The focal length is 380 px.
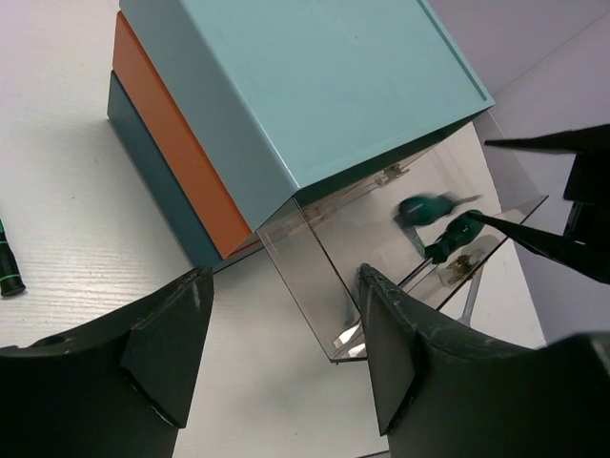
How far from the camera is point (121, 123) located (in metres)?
0.42

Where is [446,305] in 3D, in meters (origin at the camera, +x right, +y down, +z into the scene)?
(0.243, 0.119, 0.608)

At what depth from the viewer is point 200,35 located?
253 mm

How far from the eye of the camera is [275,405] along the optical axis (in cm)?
41.9

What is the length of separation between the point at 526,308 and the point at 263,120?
0.69 m

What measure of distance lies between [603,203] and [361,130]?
19.1 centimetres

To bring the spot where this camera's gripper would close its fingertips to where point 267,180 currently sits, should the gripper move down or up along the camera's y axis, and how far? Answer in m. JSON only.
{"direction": "up", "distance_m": 0.053}

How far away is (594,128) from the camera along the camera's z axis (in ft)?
0.88

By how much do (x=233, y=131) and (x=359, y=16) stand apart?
20.0 cm

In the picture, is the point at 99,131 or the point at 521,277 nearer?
the point at 99,131

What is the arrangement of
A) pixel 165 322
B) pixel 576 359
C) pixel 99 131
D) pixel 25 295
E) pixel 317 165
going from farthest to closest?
pixel 99 131 > pixel 25 295 > pixel 317 165 > pixel 165 322 > pixel 576 359

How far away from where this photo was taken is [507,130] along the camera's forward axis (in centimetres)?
87.6

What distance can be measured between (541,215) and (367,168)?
61.6 cm

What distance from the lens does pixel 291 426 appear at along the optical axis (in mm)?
419

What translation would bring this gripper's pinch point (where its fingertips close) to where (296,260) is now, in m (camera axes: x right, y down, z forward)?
(0.005, 0.003, 0.126)

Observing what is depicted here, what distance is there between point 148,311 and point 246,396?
1.152 ft

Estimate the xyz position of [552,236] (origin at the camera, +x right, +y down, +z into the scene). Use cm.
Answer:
(19.7, 0.3, 28.7)

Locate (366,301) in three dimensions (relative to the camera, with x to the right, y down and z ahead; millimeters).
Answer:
(24, 24, 130)

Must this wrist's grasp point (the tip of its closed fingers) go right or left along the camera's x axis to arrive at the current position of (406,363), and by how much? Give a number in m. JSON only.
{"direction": "right", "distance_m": 0.029}

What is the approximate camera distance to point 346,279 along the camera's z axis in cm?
53.2

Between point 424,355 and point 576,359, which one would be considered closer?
point 576,359

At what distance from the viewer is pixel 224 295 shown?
43.8 cm

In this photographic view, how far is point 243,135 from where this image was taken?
26.1 cm

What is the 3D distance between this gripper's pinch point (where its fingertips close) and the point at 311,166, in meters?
0.12

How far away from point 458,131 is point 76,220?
46.5 cm

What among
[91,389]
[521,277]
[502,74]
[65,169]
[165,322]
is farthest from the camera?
[502,74]
